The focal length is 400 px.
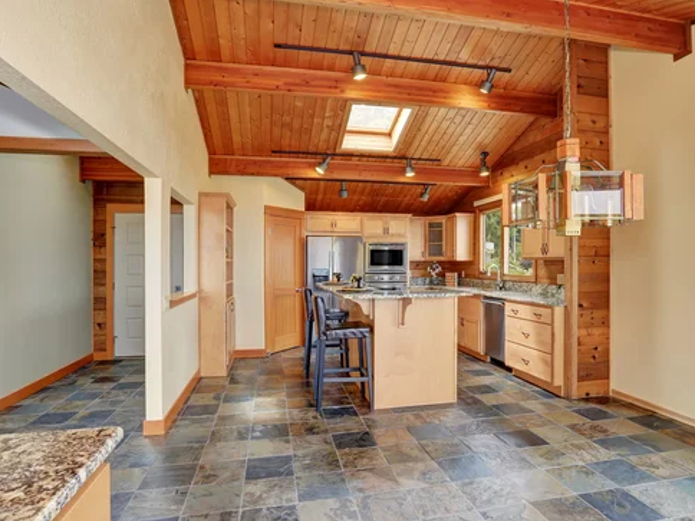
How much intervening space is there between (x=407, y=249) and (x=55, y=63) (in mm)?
5240

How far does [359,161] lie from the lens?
5.54 metres

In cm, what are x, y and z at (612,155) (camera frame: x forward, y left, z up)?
(361, -246, 97)

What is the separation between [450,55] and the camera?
381 centimetres

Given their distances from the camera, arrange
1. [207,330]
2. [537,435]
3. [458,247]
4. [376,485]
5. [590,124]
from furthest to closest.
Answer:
[458,247] > [207,330] > [590,124] > [537,435] > [376,485]

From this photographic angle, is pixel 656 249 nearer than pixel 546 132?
Yes

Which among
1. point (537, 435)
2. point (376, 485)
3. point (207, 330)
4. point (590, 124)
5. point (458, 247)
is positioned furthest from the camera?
point (458, 247)

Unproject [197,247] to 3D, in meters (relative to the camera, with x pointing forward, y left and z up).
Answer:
(4.45, 1.63, 0.14)

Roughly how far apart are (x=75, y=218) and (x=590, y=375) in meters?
5.77

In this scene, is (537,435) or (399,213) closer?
(537,435)

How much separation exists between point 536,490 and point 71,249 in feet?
16.6

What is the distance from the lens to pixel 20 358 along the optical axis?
377 centimetres

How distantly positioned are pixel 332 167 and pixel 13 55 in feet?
13.9

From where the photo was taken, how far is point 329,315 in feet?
14.4

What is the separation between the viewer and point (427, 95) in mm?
4092

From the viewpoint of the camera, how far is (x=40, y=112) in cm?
273

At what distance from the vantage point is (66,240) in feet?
15.1

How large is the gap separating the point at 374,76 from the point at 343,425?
3.27 metres

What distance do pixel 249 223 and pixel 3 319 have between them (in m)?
2.65

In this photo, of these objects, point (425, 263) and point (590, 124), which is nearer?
point (590, 124)

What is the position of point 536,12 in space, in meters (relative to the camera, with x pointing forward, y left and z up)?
(2.83, -1.36, 1.79)

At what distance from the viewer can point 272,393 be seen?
386cm

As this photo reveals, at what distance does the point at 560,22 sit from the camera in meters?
2.85
